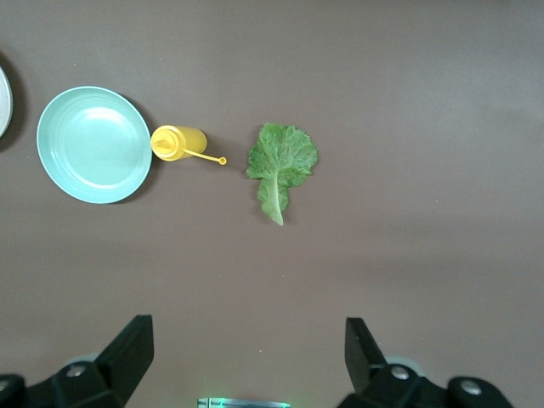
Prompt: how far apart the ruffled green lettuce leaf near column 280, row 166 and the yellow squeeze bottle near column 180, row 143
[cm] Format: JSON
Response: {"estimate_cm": 19}

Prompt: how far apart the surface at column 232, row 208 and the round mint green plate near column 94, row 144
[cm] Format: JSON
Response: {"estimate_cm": 27}

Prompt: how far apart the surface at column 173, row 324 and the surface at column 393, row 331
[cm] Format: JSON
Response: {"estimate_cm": 44}

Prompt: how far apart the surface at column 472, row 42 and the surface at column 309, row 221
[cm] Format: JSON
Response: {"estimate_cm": 40}

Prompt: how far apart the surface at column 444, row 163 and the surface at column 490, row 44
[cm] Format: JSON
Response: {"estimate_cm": 20}

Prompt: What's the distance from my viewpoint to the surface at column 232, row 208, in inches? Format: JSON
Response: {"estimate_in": 24}

